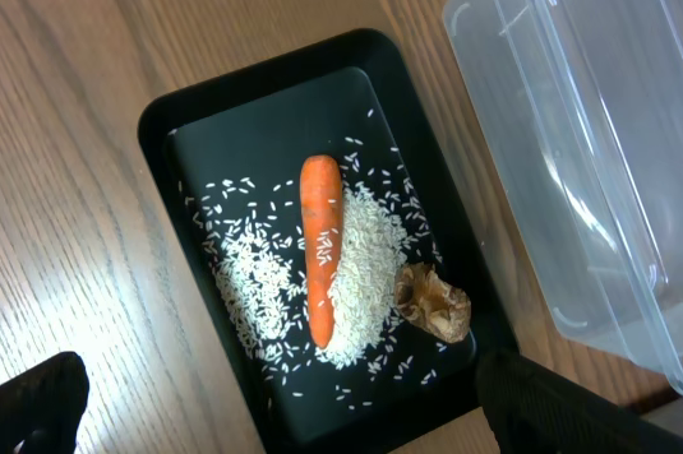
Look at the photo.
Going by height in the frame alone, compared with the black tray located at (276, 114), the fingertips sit lower.
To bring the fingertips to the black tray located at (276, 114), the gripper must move 6 mm left, 9 mm up and 247 mm forward.
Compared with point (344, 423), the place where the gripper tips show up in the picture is higher.
